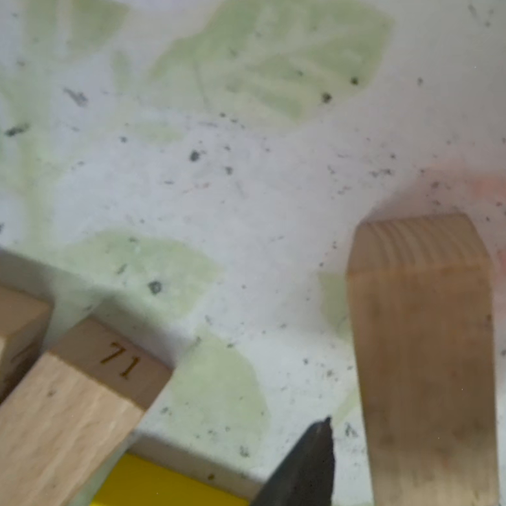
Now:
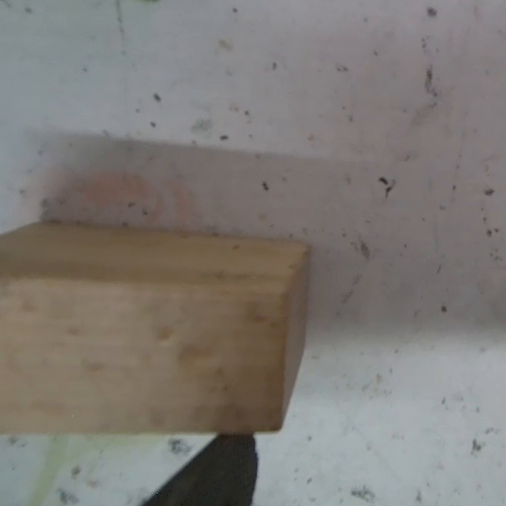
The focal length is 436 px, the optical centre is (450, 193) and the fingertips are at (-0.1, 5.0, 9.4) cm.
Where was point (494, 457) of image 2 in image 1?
out of view
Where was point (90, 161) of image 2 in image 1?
[483, 160]
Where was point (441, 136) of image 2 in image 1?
out of view
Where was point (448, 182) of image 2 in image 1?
out of view
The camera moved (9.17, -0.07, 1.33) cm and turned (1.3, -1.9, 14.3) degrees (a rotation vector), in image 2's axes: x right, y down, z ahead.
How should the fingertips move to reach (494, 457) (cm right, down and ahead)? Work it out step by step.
Same point in image 1: out of view, so can't triangulate
Depth by eye ~ 13.2 cm
Right of the camera ~ 1.3 cm
Down from the camera ~ 7.4 cm
From the fingertips = (right, down, depth) - fingertips = (1.3, 7.4, 13.2) - (-0.1, 5.0, 9.4) = (1.4, 2.4, 3.8) cm
Would the fingertips close on that exact spot? no
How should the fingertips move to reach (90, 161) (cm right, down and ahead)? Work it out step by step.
Same point in image 1: (483, 160)
Lens distortion: small
Without the rotation = (483, 160) rotated by (-1.3, 1.9, -14.3) degrees = (489, 161)
Shift in x = 489 - 90 = 399 px
Pixels from centre = 489 - 450 = 39 px
Depth = (focal length * move right - pixels from centre * move ahead) / shift = (436 * 9.17 - 39 * 1.33) / 399 = (3998.12 - 51.87) / 399 = 3946.25 / 399 = 9.9 cm
Right of the camera = (x - centre x) * depth / focal length = (90 - 450) * 9.9 / 436 = -8.2 cm
Down from the camera = (y - centre y) * depth / focal length = (161 - 193) * 9.9 / 436 = -0.7 cm
From the fingertips = (right, down, depth) - fingertips = (-8.2, -0.7, 9.9) - (-0.1, 5.0, 9.4) = (-8.1, -5.7, 0.5) cm
Would the fingertips close on that exact spot? no
